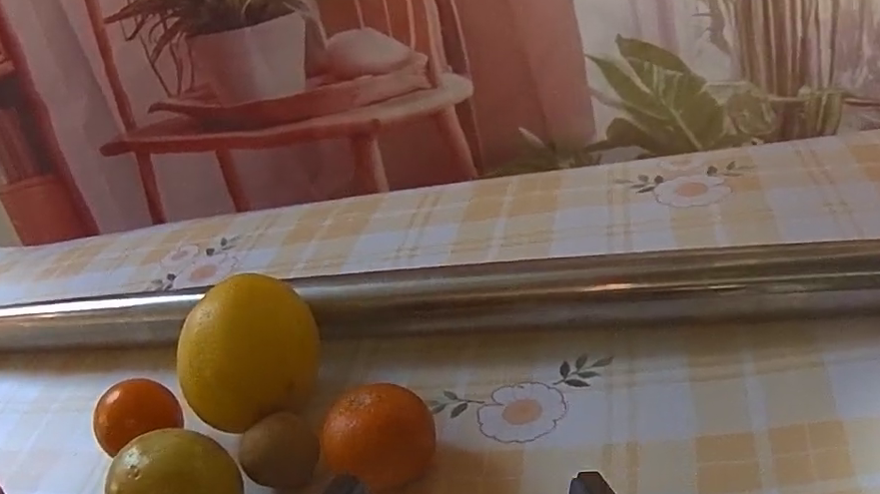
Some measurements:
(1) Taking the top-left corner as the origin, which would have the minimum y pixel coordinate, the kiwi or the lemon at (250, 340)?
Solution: The lemon.
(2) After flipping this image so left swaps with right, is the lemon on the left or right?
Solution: Right.
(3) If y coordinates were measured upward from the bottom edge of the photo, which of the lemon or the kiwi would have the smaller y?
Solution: The kiwi.
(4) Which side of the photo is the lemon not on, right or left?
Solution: Right.
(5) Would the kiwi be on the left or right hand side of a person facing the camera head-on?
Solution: Right.
